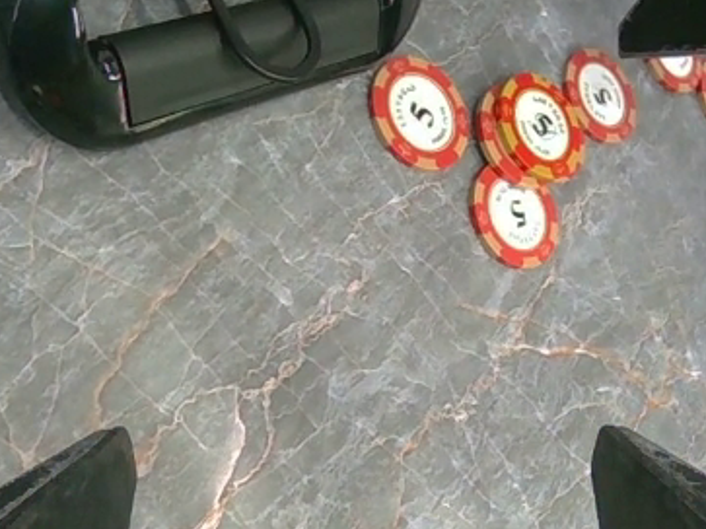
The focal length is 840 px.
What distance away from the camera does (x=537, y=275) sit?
0.302 metres

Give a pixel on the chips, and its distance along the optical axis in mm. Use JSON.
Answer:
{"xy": [518, 212], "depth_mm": 299}

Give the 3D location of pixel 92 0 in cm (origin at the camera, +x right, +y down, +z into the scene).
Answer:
(-7.0, -7.0, 23.5)

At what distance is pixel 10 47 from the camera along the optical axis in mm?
191

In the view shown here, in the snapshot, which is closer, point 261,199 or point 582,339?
point 261,199

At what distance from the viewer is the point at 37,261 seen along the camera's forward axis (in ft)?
0.685

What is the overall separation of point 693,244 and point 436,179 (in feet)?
0.455

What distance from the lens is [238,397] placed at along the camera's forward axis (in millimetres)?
228

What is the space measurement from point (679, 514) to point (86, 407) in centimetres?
14.8

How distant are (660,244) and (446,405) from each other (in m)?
0.136

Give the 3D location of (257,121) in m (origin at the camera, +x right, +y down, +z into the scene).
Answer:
(-0.028, -0.042, 0.254)

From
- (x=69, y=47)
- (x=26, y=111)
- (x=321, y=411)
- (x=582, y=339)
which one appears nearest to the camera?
(x=69, y=47)

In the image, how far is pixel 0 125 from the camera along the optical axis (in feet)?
0.699

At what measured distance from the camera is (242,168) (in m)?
0.247

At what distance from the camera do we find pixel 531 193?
30.6 centimetres

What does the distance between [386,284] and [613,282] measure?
0.108 metres

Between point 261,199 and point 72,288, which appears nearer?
point 72,288

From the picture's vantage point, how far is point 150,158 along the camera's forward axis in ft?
0.763
